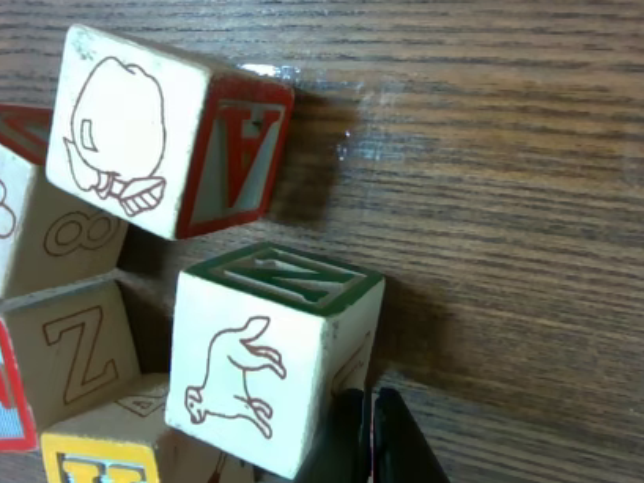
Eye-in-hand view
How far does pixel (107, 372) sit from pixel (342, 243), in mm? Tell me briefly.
Estimated: 66 mm.
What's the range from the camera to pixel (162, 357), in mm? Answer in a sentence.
The depth is 134 mm.
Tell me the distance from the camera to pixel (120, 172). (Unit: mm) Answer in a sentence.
Pixel (120, 172) sits about 90 mm away.
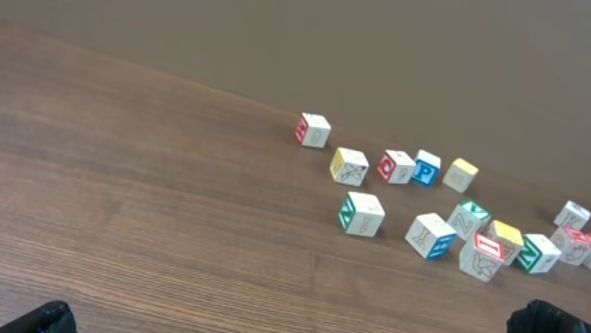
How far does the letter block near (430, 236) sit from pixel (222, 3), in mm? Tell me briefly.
Estimated: 367 mm.
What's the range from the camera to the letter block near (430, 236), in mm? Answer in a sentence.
The depth is 428 mm.
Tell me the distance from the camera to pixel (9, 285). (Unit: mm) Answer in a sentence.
Pixel (9, 285) sits about 274 mm away.
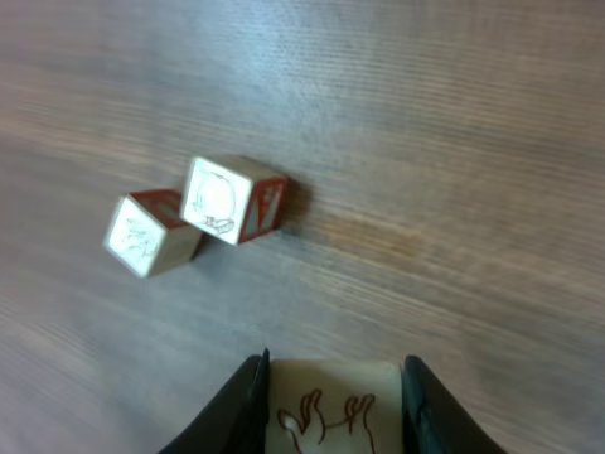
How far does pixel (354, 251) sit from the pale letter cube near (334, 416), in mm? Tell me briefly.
Estimated: 101 mm.
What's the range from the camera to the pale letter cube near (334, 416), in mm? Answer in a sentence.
The depth is 86 mm.
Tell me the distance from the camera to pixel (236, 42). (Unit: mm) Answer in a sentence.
Pixel (236, 42) sits about 189 mm away.
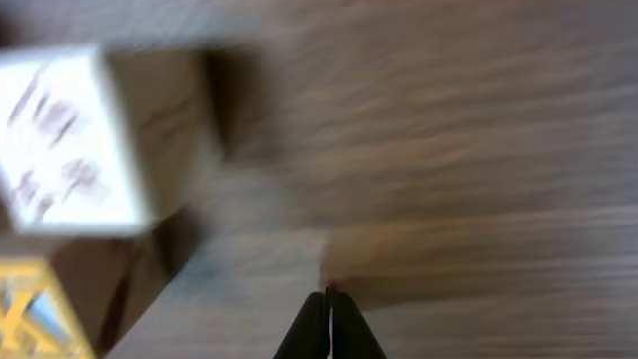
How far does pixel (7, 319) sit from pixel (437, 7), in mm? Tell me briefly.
Estimated: 109 mm.
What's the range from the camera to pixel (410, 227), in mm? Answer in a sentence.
The depth is 86 mm.
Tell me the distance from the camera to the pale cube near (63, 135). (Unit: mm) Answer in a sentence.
The pale cube near (63, 135) sits about 60 mm away.
